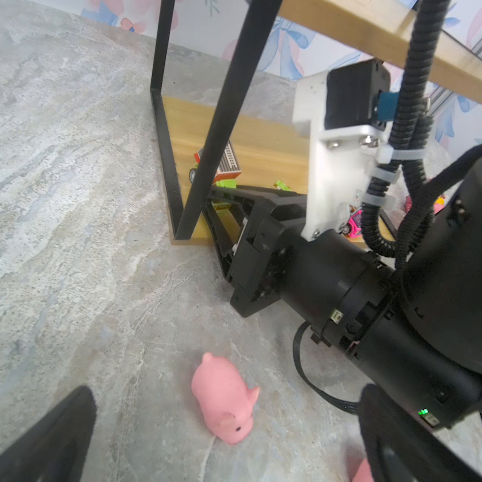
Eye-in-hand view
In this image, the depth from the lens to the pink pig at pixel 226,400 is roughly 0.16 m.
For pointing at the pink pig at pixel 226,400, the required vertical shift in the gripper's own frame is down.
